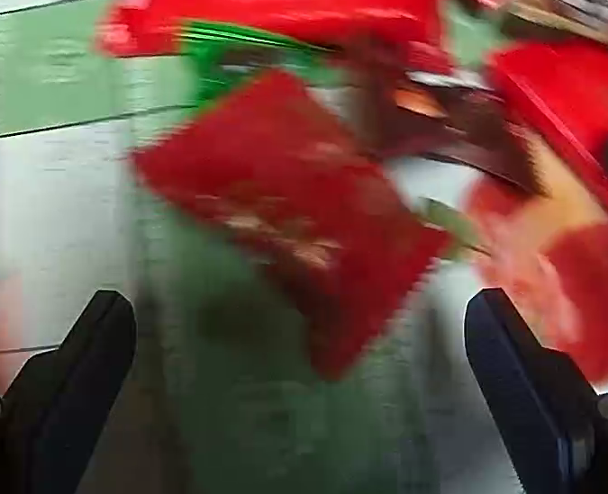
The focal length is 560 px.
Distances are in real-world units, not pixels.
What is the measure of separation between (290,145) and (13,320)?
0.287 feet

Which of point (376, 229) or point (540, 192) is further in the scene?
point (540, 192)

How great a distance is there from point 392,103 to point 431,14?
3.3 centimetres

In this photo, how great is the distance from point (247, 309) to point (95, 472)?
58 mm

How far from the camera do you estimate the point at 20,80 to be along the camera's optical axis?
163 mm

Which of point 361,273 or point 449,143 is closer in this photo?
point 361,273

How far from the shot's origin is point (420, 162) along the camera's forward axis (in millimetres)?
168

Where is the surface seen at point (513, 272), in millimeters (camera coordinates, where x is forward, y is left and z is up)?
(156, -62, -9)

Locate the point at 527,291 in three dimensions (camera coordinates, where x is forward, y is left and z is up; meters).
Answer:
(0.155, -0.065, -0.015)

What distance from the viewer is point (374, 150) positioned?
0.15 meters

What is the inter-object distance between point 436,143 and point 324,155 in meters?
0.04

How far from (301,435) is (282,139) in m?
0.07

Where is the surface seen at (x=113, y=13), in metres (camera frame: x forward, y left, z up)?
(0.169, 0.066, 0.078)

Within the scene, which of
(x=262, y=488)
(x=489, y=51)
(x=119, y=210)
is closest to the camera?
(x=262, y=488)

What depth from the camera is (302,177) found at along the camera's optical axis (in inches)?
5.25

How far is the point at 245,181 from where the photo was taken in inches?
5.17

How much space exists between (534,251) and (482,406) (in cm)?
5.1

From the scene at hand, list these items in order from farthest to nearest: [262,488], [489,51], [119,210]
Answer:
[489,51]
[119,210]
[262,488]

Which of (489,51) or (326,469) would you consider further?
(489,51)

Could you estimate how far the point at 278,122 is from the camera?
137mm

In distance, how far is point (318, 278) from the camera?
0.432 ft

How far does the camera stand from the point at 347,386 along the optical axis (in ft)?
0.46

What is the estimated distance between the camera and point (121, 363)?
10.4 cm
